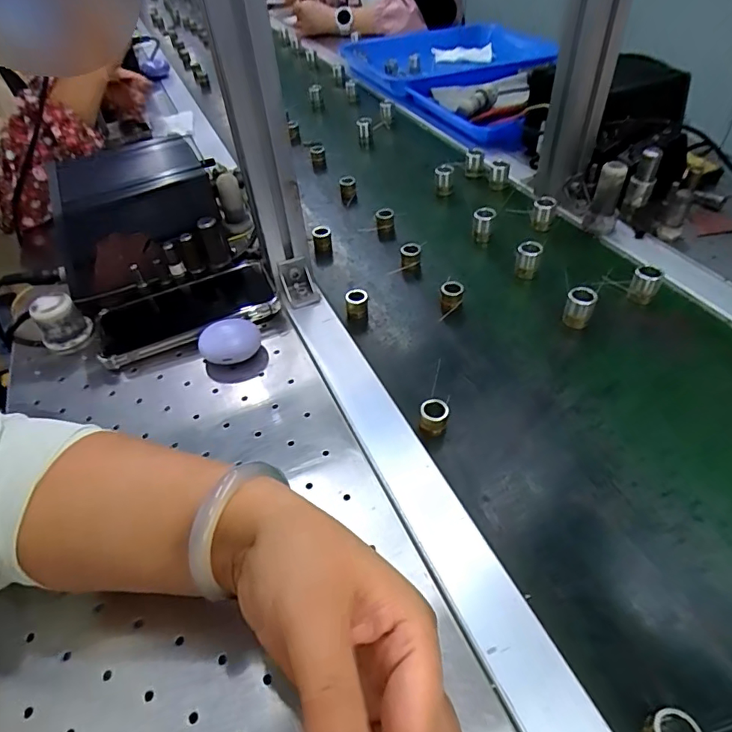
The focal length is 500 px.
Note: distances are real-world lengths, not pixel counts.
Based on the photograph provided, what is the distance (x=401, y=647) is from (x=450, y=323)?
314 millimetres

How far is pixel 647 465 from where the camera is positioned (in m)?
0.349

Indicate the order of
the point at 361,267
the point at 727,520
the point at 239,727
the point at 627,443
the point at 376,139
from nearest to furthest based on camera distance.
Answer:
the point at 239,727
the point at 727,520
the point at 627,443
the point at 361,267
the point at 376,139

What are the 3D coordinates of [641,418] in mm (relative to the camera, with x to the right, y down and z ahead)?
(210, 40, 382)

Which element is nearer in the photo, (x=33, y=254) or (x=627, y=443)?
(x=627, y=443)

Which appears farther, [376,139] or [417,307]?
[376,139]

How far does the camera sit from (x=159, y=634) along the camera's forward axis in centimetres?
28.6

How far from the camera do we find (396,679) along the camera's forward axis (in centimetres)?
18.4

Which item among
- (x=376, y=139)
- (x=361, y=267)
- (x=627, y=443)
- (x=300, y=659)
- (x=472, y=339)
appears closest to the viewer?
(x=300, y=659)

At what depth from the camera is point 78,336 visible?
18.35 inches

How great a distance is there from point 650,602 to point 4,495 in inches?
14.37

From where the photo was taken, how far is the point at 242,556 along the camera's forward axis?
0.236 m

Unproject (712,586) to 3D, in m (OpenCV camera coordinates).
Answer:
(0.201, 0.128, 0.290)

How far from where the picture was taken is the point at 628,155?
54.2 centimetres

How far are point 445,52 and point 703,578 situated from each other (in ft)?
3.085

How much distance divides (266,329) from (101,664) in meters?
0.288

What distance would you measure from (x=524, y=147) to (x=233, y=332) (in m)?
0.496

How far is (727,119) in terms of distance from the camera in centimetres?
185.6

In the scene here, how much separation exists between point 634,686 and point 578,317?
0.282 meters

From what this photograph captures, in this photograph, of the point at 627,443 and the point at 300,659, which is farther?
the point at 627,443

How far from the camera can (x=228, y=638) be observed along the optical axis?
28.1 cm

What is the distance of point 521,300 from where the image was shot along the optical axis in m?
0.494

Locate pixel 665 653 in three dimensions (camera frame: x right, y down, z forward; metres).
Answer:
(0.160, 0.154, 0.267)
